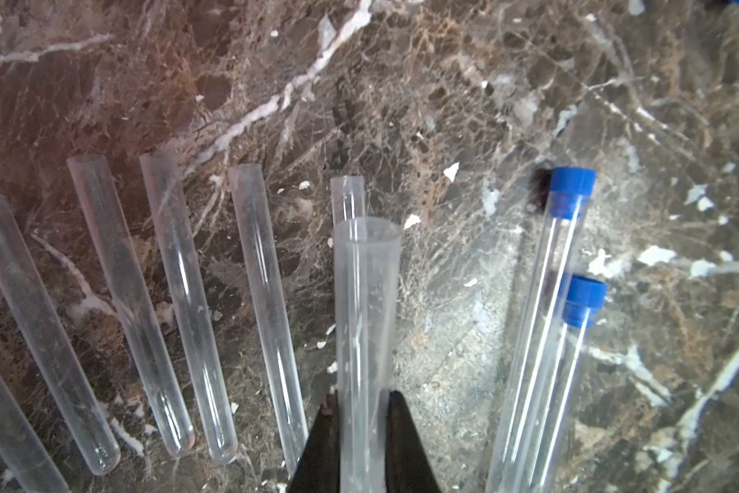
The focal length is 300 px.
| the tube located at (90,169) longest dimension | 16 cm |
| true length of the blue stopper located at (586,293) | 2 cm |
